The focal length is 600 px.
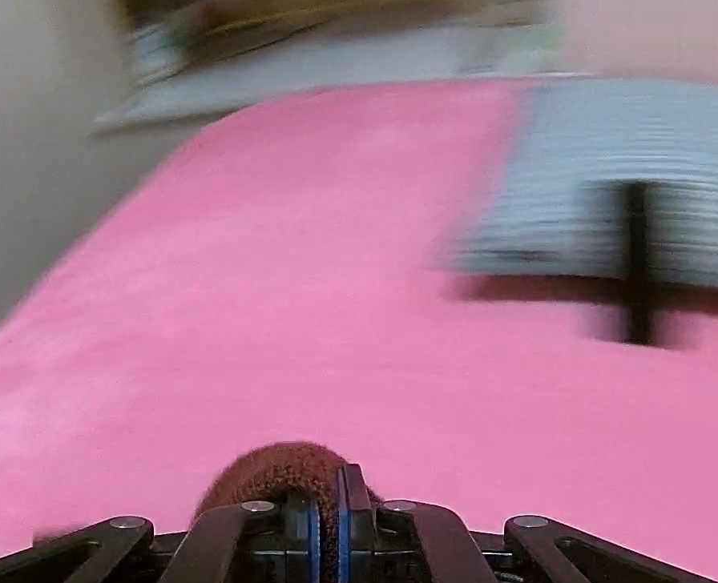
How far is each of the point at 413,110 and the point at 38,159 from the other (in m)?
1.182

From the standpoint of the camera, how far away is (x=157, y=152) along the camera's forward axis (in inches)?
69.04

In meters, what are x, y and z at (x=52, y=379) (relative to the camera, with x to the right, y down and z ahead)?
(-0.427, 0.118, 0.751)

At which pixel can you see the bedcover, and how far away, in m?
(248,341), 0.716 m

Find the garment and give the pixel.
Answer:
(280, 477)

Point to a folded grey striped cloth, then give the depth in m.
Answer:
[655, 179], 0.552 m

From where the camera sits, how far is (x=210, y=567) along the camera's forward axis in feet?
0.237

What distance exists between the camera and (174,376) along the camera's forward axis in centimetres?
69.8

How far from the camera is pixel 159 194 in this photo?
1.133 meters

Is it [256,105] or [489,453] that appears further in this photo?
[256,105]

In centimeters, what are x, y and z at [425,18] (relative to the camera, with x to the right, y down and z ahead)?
(20.7, -82.6, 167.0)

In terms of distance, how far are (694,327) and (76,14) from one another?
183.2cm

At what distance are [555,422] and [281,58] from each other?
1.530 m

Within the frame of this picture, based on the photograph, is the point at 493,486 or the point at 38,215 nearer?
the point at 493,486

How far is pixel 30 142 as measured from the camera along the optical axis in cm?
158.8

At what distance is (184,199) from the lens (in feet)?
3.534

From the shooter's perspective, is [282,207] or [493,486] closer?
[493,486]

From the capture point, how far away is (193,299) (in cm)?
81.2

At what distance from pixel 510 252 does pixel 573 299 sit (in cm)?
9.5

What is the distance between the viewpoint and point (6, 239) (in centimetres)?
158.8
